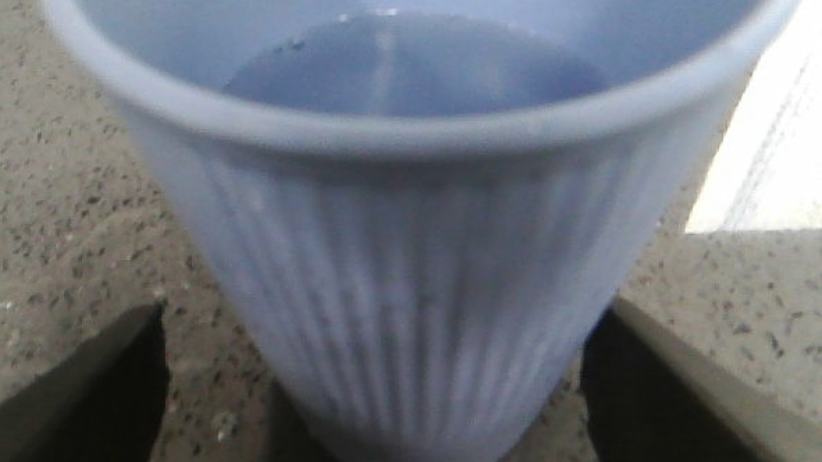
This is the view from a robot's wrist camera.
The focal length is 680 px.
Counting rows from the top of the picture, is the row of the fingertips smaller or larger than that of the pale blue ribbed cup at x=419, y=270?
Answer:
larger
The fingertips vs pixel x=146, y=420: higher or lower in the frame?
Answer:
higher
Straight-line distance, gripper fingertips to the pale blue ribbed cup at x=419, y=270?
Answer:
approximately 53 millimetres
